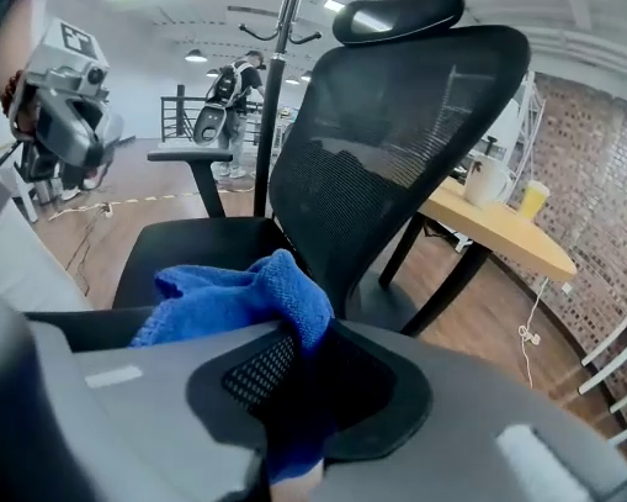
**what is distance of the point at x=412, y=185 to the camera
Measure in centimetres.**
21 centimetres

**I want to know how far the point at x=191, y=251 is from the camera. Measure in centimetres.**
46 centimetres

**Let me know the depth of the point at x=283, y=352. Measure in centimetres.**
9 centimetres

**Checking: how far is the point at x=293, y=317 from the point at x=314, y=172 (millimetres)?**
348 millimetres

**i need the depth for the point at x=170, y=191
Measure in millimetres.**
1595 millimetres

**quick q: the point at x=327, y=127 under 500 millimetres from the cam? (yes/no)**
yes

